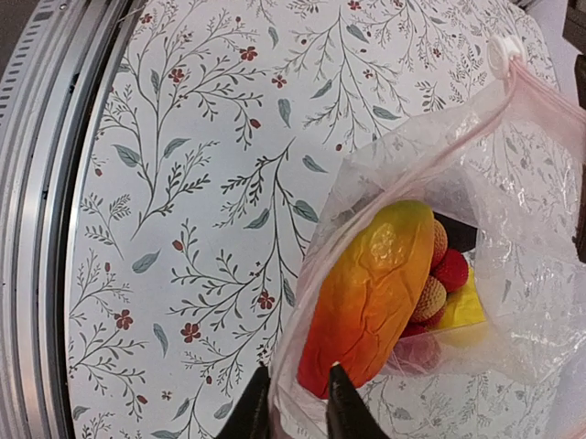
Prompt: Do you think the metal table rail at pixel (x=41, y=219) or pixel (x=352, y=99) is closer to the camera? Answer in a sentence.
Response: Of the metal table rail at pixel (x=41, y=219) and pixel (x=352, y=99), the lower depth value goes to the metal table rail at pixel (x=41, y=219).

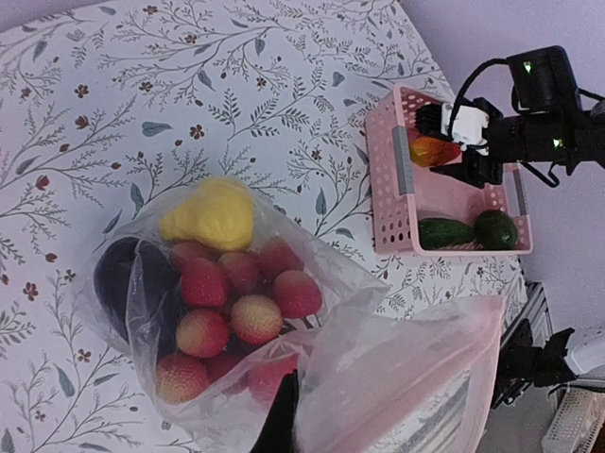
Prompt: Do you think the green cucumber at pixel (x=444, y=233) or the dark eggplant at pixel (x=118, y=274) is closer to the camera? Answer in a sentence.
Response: Of the green cucumber at pixel (x=444, y=233) and the dark eggplant at pixel (x=118, y=274), the lower depth value goes to the dark eggplant.

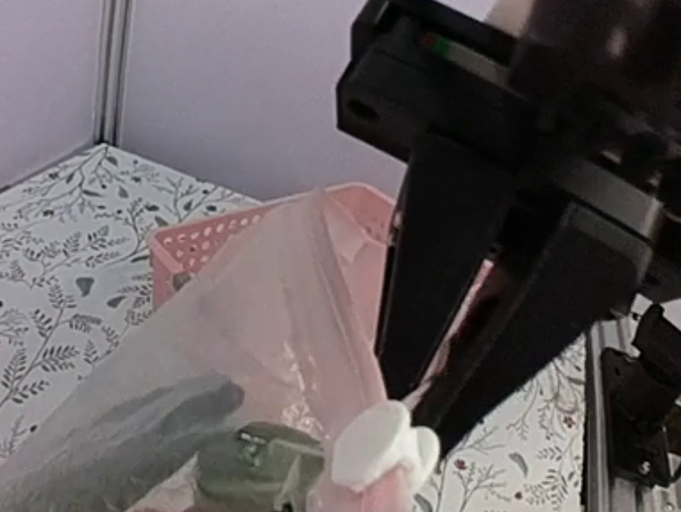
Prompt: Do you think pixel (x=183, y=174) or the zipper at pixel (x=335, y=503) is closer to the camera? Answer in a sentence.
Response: Of pixel (x=183, y=174) and the zipper at pixel (x=335, y=503), the lower depth value goes to the zipper at pixel (x=335, y=503).

